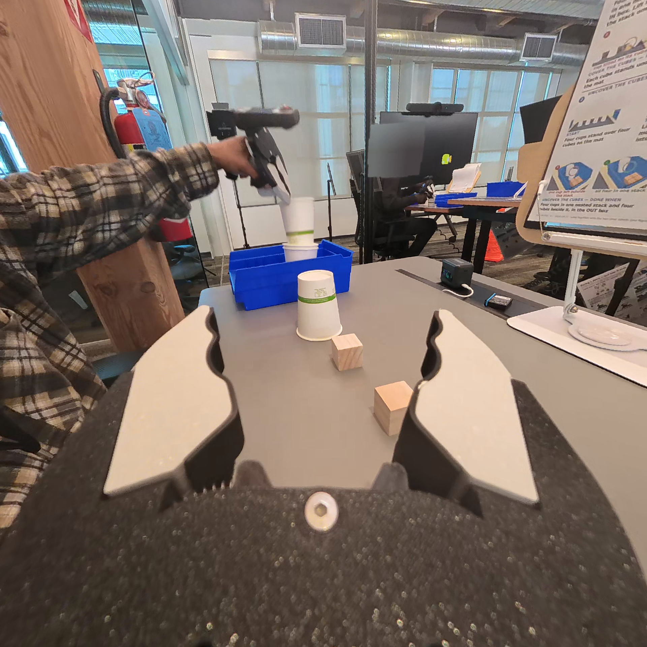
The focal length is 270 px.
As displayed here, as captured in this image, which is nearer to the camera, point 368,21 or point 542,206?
point 542,206

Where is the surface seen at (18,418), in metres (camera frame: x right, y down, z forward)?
(-0.313, 0.097, 0.278)

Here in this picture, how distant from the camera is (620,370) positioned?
36.6cm

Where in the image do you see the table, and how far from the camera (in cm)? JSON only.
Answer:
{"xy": [298, 402], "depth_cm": 35.5}

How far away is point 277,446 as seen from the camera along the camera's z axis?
29.6cm

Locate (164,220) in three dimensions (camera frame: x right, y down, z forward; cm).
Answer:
(-44.0, -28.5, 75.0)

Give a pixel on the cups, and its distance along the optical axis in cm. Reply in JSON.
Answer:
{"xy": [318, 307], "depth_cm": 47.1}

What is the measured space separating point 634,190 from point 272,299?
60.4 cm

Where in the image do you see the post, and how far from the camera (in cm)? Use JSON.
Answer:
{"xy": [45, 104], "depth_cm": 56.9}

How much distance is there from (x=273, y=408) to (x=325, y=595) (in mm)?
323

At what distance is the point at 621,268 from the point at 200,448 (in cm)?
188.3

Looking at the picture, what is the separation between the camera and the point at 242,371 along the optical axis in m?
0.42

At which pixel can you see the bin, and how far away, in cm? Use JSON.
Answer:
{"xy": [280, 280], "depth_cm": 62.1}

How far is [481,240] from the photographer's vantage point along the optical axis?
242.7 centimetres

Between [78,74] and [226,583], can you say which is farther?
[78,74]

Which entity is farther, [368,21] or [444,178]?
[444,178]

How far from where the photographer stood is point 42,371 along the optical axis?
0.32 m

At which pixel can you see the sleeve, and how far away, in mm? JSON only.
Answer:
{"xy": [87, 203], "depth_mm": 439}

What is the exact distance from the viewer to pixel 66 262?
1.477 feet

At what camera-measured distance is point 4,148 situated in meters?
3.15

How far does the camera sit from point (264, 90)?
431.2 cm

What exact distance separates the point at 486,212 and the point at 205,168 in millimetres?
2132
